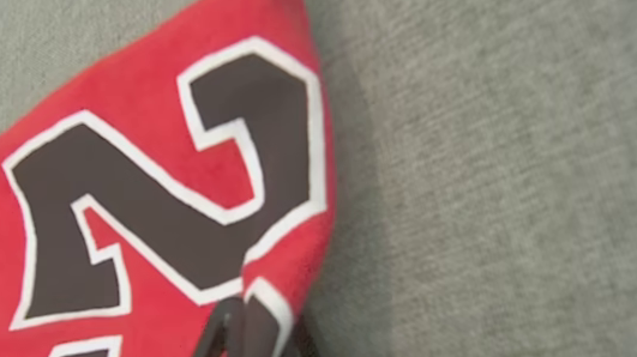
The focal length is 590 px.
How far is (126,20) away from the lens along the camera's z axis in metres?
0.20

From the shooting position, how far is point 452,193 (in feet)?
0.36

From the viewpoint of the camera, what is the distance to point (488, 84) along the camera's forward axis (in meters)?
0.11

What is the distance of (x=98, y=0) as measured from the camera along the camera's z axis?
0.700 feet

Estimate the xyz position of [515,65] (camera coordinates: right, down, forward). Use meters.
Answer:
(0.033, -0.019, 0.112)

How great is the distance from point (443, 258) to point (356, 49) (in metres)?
0.05

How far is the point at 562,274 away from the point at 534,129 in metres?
0.03

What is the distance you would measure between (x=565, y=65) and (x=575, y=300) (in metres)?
0.04

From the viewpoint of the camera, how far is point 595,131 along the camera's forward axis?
10.0 cm

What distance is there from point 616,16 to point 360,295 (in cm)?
6.2

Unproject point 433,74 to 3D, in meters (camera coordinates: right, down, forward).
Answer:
(0.021, -0.019, 0.120)

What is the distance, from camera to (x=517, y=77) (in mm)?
111

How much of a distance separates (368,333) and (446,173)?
3.2cm

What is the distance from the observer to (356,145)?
124mm

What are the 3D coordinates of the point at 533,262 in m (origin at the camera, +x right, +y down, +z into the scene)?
(0.034, 0.014, 0.098)

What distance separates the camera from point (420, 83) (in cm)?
12.1

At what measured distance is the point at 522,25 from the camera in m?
0.11
